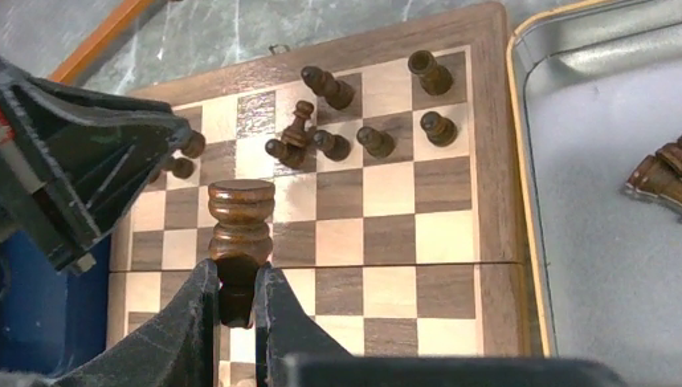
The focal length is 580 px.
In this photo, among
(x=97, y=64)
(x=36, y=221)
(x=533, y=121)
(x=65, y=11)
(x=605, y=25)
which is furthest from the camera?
(x=65, y=11)

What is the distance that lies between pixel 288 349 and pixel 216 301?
0.163 feet

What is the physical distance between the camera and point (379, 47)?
1.168 feet

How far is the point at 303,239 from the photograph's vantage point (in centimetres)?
35.4

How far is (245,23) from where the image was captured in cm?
43.6

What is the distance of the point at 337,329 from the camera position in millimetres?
334

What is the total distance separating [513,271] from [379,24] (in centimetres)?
18.4

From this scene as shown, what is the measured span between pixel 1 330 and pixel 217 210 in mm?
476

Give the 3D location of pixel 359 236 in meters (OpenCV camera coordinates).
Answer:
(0.010, 0.025, 0.339)

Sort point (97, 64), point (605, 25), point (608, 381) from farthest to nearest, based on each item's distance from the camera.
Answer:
point (97, 64) → point (605, 25) → point (608, 381)

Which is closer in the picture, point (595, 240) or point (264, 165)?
point (595, 240)

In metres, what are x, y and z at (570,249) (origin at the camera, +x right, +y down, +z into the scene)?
(0.118, 0.030, 0.316)

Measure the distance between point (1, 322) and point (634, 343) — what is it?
0.50 m

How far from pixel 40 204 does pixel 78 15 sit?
0.37 m

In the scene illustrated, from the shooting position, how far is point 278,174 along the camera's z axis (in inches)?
14.57

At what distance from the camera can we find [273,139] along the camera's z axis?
0.35m

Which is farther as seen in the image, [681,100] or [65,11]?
[65,11]

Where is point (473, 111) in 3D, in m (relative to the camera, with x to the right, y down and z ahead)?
(0.071, -0.044, 0.325)

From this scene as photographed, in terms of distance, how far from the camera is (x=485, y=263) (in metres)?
0.31

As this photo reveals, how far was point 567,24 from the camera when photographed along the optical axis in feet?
0.98

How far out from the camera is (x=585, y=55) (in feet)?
1.07

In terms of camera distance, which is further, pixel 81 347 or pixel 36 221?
pixel 81 347

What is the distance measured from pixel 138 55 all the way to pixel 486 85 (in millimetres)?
303
